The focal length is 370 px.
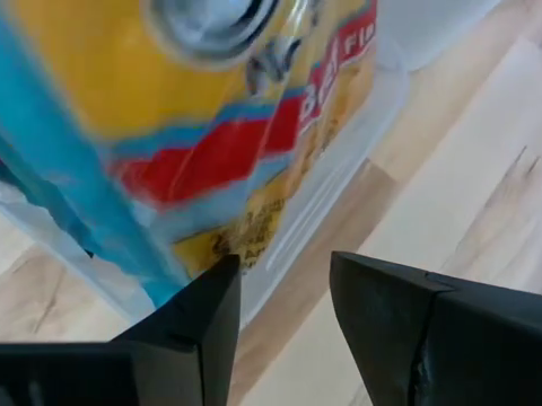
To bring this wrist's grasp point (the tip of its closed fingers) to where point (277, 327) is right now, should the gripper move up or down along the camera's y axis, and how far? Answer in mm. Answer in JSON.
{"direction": "down", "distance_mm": 44}

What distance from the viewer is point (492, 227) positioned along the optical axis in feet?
0.731

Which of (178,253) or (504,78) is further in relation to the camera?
(504,78)

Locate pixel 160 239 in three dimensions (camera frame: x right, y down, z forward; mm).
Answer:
(-31, 10, 100)

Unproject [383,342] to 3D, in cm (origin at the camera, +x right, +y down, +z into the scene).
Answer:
(2.2, 2.8, 7.4)

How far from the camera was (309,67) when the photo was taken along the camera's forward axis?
11.1cm

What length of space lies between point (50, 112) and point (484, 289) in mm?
92

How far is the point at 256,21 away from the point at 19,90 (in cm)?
5.5

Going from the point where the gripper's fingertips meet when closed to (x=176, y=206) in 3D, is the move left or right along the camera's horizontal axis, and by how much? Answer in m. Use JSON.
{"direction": "left", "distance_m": 0.029}

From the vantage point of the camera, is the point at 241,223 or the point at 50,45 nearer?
the point at 50,45

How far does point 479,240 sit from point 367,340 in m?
0.171

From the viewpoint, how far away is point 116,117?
0.258 feet

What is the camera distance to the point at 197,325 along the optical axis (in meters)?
0.063

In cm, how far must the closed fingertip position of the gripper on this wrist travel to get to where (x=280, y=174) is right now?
3.2

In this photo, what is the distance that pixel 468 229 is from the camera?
0.721ft

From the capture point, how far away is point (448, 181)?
0.225m

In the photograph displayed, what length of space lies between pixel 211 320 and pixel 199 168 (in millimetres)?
44

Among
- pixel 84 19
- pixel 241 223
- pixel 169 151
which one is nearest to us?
pixel 84 19

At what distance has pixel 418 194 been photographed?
220 millimetres

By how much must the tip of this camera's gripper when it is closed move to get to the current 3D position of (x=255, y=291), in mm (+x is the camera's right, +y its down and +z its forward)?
(-12, 26, 81)

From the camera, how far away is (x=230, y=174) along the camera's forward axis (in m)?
0.103

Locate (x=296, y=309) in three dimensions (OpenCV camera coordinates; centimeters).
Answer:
(1.3, 5.6, 19.2)

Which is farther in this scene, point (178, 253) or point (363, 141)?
point (363, 141)

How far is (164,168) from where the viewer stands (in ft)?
0.295

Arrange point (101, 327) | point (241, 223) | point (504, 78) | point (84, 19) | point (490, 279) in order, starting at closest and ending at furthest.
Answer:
1. point (84, 19)
2. point (241, 223)
3. point (101, 327)
4. point (490, 279)
5. point (504, 78)

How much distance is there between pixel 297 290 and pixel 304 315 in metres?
0.013

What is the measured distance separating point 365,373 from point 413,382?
0.022 metres
